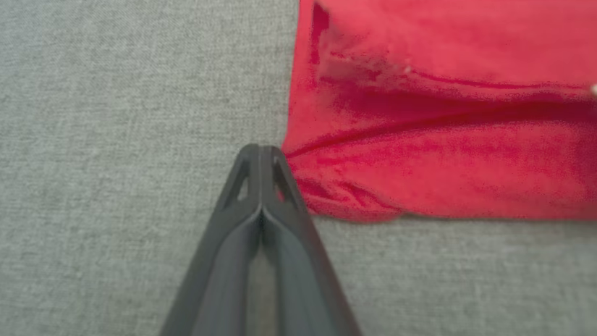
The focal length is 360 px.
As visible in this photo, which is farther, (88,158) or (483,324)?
(88,158)

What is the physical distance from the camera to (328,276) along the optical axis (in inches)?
2.74

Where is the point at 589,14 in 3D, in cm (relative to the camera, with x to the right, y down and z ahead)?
(8.0, -4.2, 10.1)

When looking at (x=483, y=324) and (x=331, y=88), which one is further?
(x=331, y=88)

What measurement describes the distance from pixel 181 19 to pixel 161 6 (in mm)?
14

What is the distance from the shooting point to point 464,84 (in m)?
0.094

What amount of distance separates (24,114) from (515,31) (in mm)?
162

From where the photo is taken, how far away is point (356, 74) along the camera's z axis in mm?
97

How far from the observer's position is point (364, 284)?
8.9cm

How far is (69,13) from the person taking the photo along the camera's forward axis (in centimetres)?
13.8

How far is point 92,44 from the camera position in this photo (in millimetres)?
128

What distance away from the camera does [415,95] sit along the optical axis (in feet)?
0.325

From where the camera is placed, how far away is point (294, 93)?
108mm

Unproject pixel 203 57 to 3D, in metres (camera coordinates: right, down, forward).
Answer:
(-0.033, -0.039, 0.119)

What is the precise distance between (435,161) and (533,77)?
32mm

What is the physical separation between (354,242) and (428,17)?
0.065 meters

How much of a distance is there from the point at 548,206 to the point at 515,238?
12mm

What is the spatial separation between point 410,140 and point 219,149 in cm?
5.4

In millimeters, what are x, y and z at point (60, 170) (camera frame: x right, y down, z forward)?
(-77, 1, 105)

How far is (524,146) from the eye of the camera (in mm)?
97

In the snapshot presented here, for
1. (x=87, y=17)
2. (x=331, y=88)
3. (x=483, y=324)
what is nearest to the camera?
(x=483, y=324)

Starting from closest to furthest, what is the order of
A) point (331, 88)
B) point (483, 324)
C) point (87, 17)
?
point (483, 324) → point (331, 88) → point (87, 17)
